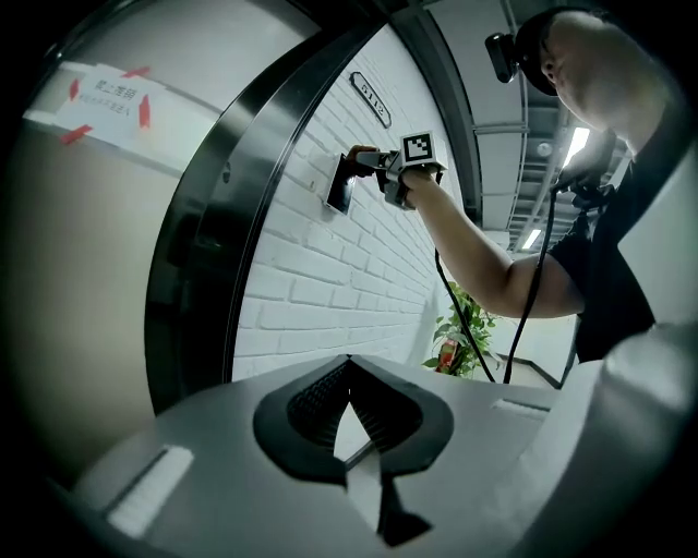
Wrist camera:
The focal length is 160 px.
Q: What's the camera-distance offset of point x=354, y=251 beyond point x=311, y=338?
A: 8.2 cm, approximately.
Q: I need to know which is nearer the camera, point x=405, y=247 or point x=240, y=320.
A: It's point x=240, y=320.
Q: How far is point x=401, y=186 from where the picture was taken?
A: It's 31.0 cm away.
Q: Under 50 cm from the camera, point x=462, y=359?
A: No.
